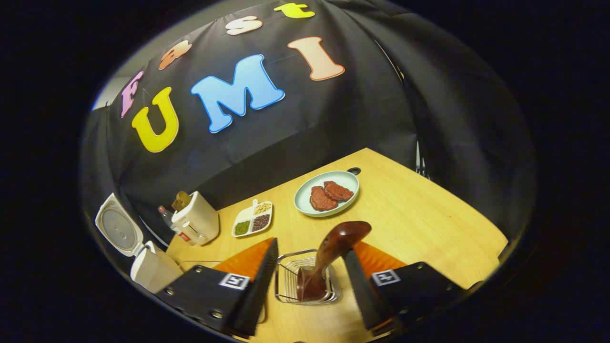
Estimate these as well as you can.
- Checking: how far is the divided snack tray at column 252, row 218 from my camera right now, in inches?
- Roughly 18.9 inches.
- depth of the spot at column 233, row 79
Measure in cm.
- Its depth is about 45.4 centimeters.
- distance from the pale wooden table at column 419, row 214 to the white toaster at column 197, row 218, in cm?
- About 64.8 centimeters, straight-line.
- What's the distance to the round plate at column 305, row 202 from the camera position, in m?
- Roughly 0.465 meters.
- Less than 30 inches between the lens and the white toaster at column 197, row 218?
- Yes
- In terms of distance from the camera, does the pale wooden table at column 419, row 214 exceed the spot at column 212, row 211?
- No
